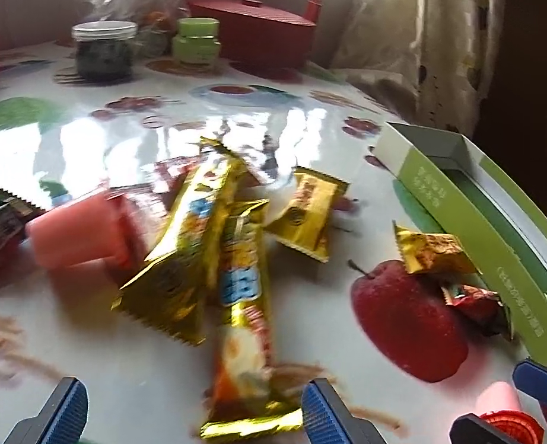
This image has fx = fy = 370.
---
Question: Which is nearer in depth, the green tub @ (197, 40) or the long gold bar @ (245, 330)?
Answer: long gold bar

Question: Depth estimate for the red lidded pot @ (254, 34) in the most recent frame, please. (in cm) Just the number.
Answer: 47.2

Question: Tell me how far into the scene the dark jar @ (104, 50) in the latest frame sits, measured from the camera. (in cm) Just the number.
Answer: 33.6

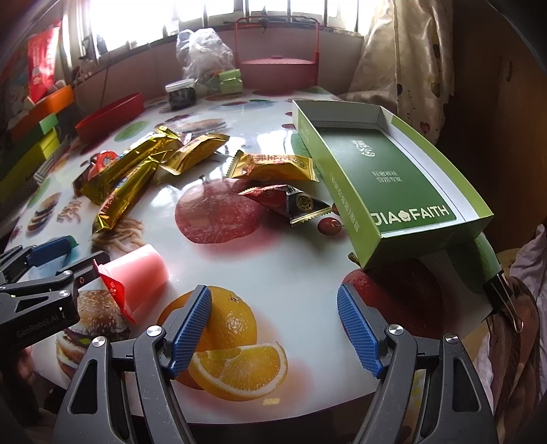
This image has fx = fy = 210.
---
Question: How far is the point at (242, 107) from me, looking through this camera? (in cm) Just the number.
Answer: 33.5

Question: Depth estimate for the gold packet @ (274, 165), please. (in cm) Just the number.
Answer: 17.6

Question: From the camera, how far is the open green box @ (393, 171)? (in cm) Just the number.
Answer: 19.6

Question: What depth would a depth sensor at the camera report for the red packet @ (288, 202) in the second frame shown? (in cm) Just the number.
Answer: 14.1

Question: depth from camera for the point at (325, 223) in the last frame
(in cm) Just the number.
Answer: 15.6

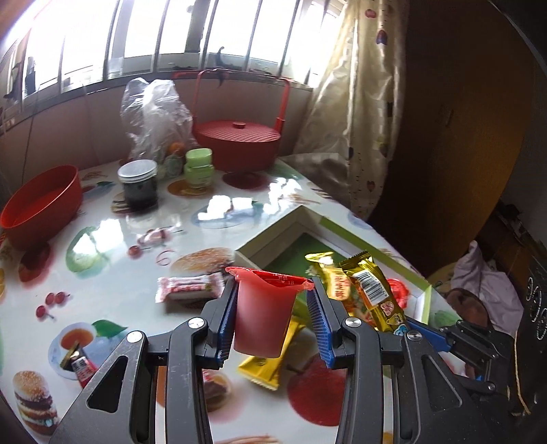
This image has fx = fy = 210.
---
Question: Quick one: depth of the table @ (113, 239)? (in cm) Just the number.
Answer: 23.8

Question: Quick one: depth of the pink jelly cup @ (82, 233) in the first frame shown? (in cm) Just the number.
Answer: 13.9

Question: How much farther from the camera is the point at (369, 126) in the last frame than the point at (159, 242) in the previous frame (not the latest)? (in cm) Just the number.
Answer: 46.1

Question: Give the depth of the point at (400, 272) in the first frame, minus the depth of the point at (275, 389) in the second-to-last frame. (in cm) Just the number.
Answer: 13.4

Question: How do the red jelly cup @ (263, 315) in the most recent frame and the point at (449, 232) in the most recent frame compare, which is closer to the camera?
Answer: red jelly cup @ (263, 315) in the most recent frame

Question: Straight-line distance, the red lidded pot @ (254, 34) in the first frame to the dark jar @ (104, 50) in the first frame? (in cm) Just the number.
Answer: 21.8

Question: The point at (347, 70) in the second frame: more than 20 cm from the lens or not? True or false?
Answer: true

